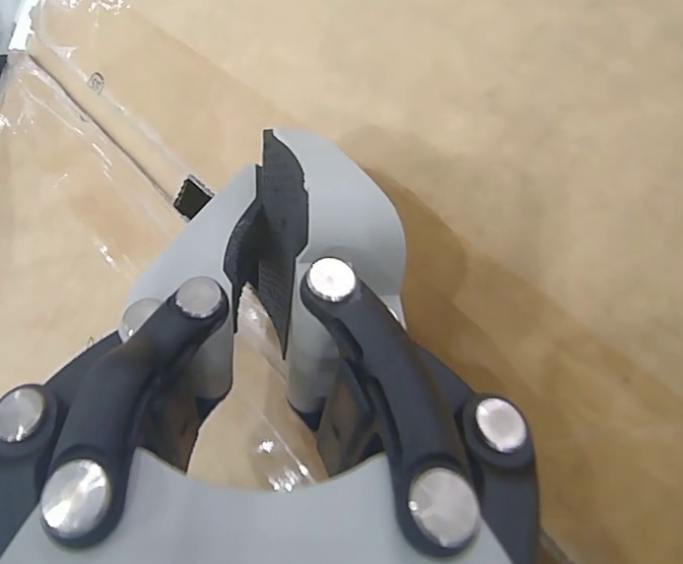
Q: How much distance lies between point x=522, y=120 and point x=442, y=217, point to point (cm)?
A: Taking depth into account, point x=522, y=120 and point x=442, y=217 are 5.6 cm apart.
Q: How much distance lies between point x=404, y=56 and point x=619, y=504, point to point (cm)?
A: Taking depth into account, point x=404, y=56 and point x=619, y=504 are 20.9 cm apart.
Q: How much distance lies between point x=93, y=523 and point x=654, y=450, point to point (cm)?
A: Taking depth into account, point x=93, y=523 and point x=654, y=450 are 19.5 cm apart.
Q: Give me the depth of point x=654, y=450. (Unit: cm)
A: In this image, the depth of point x=654, y=450 is roughly 19.7 cm.
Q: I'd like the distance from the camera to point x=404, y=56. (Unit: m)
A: From the viewpoint of this photo, point x=404, y=56 is 0.239 m away.
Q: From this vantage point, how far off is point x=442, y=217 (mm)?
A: In camera coordinates, point x=442, y=217 has a depth of 232 mm.
